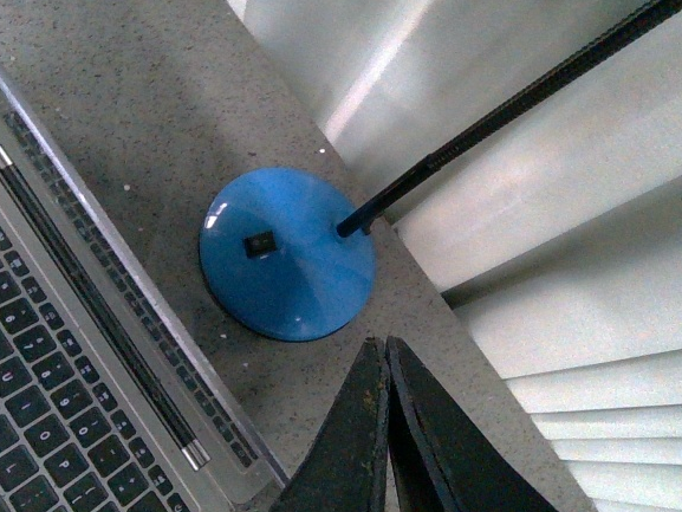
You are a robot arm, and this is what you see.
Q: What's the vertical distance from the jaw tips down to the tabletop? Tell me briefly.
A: The tool tip's height over the tabletop is 23.3 centimetres.
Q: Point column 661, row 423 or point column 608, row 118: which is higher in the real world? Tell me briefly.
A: Of point column 661, row 423 and point column 608, row 118, point column 608, row 118 is higher.
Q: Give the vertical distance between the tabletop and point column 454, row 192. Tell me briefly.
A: Relative to the tabletop, the height of point column 454, row 192 is 7.7 centimetres.
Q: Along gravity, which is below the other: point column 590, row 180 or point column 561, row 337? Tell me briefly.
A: The one that's lower is point column 561, row 337.
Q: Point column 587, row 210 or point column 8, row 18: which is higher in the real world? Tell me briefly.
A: Of point column 587, row 210 and point column 8, row 18, point column 587, row 210 is higher.
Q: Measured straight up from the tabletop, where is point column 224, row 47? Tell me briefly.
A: Relative to the tabletop, the height of point column 224, row 47 is 0.0 centimetres.
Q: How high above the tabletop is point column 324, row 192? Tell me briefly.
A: Relative to the tabletop, the height of point column 324, row 192 is 2.3 centimetres.
